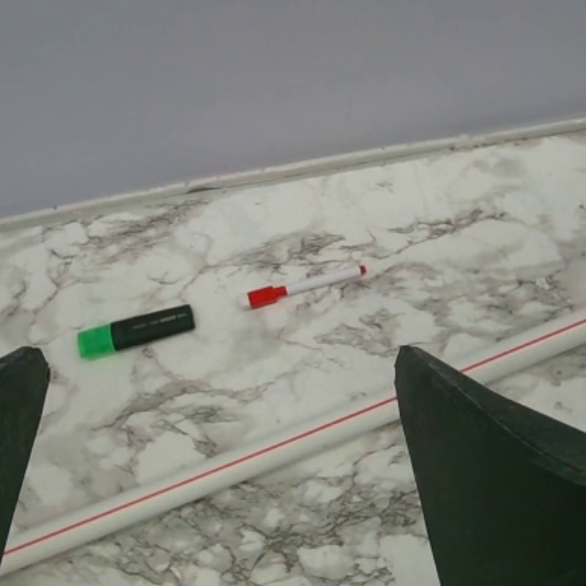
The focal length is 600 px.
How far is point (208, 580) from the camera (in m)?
0.44
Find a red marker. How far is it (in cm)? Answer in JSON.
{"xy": [267, 294], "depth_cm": 51.9}
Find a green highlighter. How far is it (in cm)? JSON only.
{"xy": [112, 338], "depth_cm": 52.1}
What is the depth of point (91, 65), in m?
0.46
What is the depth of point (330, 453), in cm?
46.0
